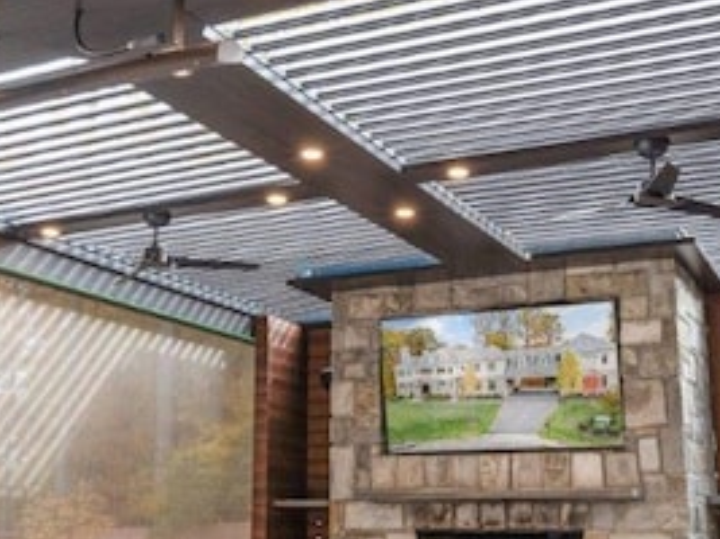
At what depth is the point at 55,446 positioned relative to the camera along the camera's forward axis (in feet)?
20.2

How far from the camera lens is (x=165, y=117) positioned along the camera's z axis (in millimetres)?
4270

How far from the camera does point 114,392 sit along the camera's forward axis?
22.1 feet

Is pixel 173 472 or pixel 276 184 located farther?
pixel 173 472

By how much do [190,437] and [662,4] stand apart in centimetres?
511

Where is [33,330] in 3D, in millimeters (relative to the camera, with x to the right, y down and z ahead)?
(-1928, 362, 6136)

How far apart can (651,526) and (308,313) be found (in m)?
3.32

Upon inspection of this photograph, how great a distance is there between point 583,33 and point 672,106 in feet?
2.49

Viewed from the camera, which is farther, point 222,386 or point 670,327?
point 222,386

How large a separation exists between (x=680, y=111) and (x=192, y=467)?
4.61 m

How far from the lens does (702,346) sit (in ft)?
23.0

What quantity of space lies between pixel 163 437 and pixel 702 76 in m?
4.64

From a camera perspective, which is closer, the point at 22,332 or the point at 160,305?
the point at 22,332

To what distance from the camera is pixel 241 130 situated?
4190mm

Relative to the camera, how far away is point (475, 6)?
11.1 ft

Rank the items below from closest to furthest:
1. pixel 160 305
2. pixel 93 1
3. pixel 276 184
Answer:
1. pixel 93 1
2. pixel 276 184
3. pixel 160 305

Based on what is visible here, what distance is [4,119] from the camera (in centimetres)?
432

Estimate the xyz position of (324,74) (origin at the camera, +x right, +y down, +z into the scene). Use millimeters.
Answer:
(-129, -719, 3849)

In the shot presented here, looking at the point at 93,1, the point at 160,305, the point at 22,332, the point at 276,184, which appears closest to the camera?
the point at 93,1

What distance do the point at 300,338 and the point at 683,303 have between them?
3366 millimetres

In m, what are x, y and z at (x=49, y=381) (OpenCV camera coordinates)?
(-1.85, 0.67, 6.19)

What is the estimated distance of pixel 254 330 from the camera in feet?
27.1

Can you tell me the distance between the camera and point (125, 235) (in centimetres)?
617
